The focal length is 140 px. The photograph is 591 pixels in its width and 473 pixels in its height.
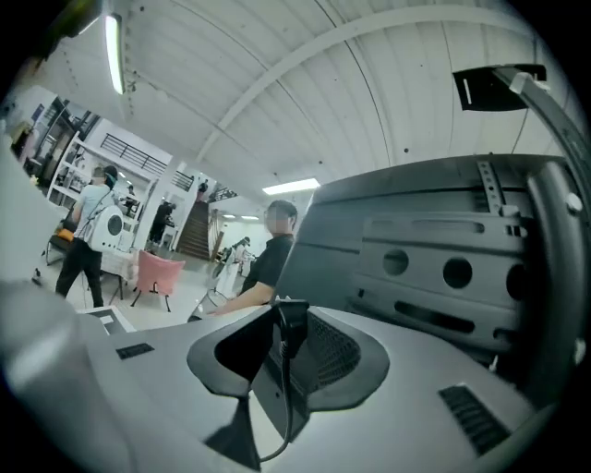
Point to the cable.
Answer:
(287, 388)

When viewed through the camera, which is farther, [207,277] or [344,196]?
[207,277]

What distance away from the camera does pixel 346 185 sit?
0.377 meters

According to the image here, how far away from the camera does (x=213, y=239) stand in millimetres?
5314

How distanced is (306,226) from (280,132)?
1.817m

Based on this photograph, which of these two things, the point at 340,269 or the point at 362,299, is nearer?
the point at 362,299

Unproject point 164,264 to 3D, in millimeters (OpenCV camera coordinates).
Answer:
(-1620, 344, 1369)

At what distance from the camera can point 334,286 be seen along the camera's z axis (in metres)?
0.261

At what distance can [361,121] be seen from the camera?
112.0 centimetres

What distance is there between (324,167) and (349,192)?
6.456 ft

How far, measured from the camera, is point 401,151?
48.71 inches

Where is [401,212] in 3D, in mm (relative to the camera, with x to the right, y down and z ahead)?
(197, -46, 217)

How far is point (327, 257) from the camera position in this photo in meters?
0.308

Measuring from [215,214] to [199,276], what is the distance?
3.299m

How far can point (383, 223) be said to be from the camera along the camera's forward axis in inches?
9.33

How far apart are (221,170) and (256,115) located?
2.050 meters

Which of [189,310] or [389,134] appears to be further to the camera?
[189,310]

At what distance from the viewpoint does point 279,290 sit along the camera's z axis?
40.2 centimetres
